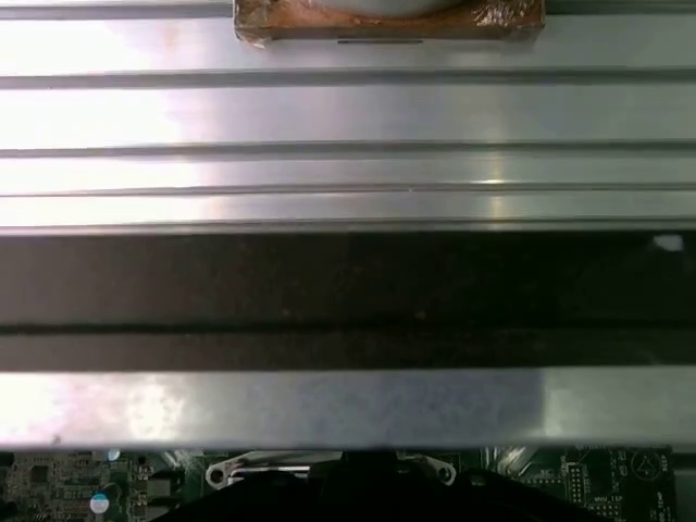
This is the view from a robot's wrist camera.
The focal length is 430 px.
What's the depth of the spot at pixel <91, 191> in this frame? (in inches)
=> 8.8 inches.
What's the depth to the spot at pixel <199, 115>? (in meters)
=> 0.223 meters.
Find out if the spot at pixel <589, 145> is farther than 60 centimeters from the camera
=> No.
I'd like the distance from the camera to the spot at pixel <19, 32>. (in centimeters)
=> 22.6 centimeters.
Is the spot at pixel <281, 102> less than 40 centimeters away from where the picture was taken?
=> Yes.
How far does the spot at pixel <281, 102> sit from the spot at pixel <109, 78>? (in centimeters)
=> 9.2 centimeters.
